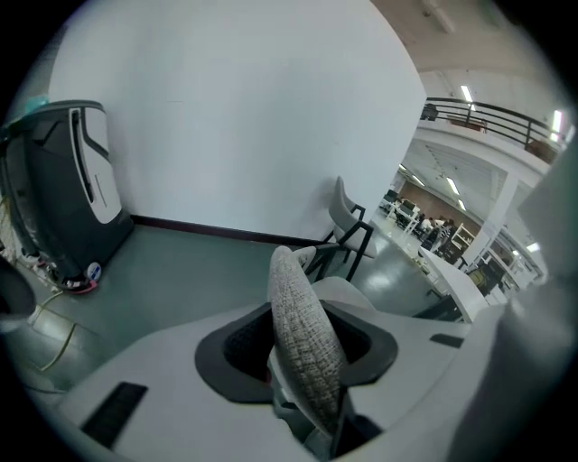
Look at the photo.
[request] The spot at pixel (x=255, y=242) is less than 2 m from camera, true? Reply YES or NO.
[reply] YES
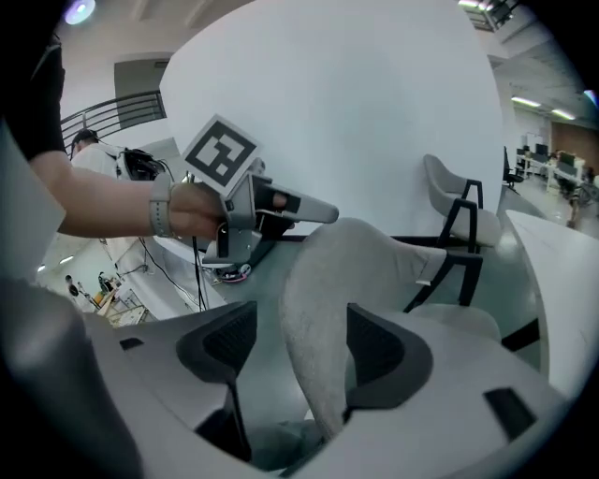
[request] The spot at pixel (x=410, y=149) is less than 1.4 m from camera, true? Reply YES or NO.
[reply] YES
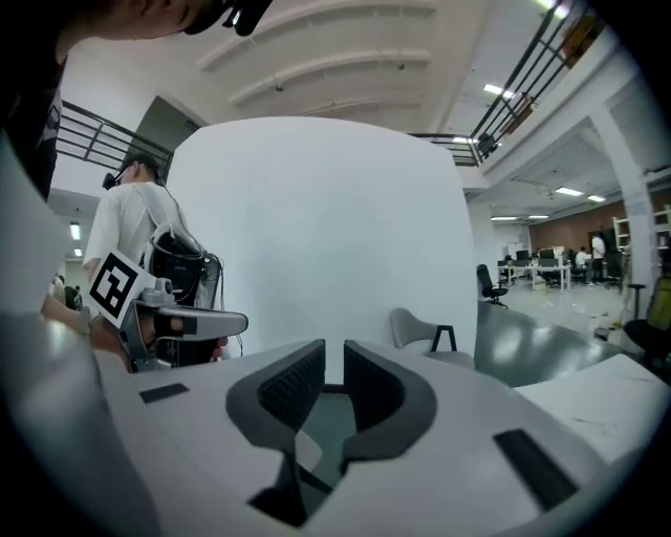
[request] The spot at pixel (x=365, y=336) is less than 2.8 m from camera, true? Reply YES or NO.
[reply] YES
